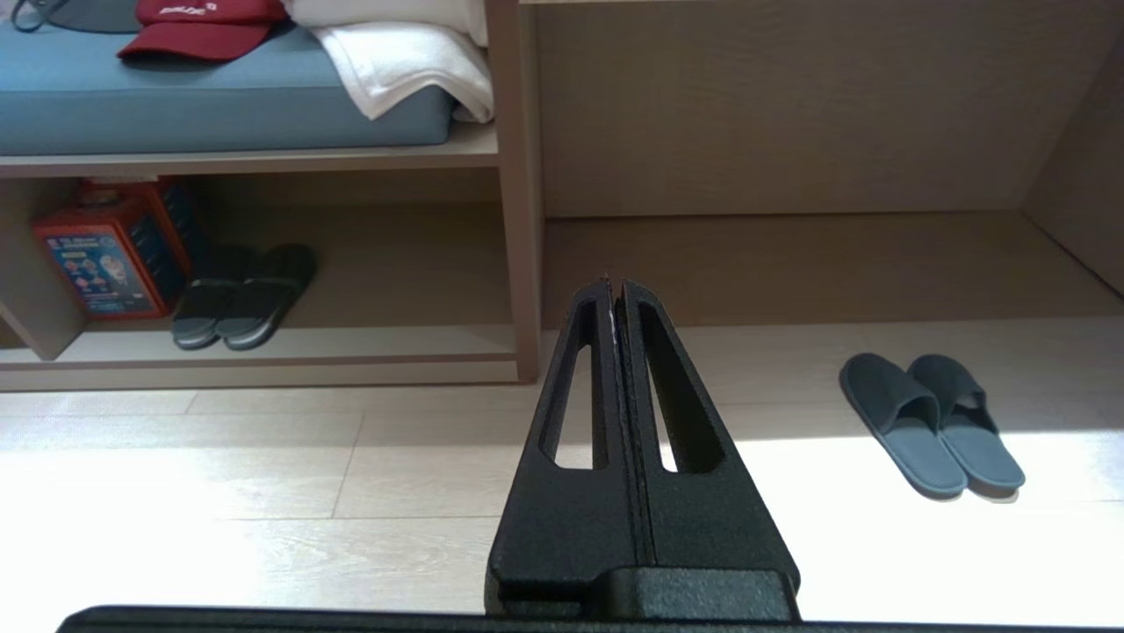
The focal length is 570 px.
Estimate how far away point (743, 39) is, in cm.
113.1
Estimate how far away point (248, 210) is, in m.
1.298
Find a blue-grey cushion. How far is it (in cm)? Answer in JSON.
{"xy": [88, 104], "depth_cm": 69.7}
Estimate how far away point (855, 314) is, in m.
1.118
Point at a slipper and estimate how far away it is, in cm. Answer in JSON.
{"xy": [896, 405], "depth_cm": 87.8}
